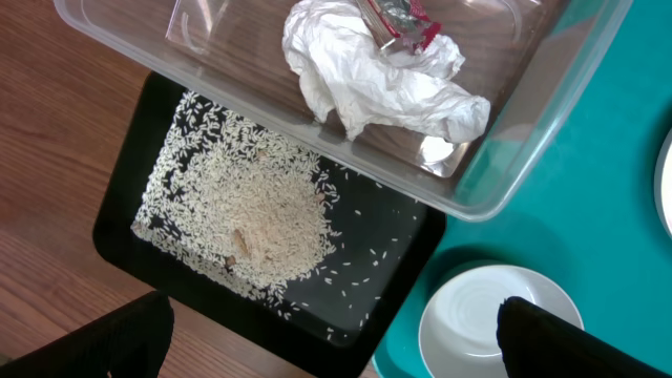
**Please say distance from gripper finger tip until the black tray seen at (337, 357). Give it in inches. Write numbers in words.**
Ten inches

